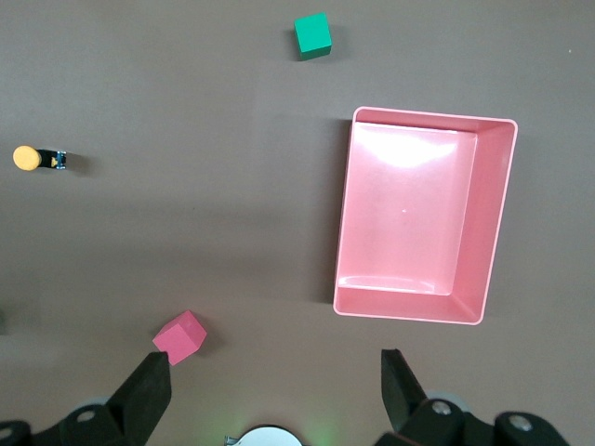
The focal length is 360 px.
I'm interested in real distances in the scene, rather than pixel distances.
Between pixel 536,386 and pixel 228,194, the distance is 70.4 centimeters.
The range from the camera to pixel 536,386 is 70.1 centimeters.
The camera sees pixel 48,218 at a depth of 65.9 centimeters.
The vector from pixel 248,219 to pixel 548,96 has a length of 55.5 centimeters.
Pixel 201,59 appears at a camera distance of 60.3 centimeters.
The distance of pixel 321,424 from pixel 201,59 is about 72.7 centimeters.
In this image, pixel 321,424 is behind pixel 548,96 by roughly 12.5 centimeters.
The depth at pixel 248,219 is 65.3 centimeters.
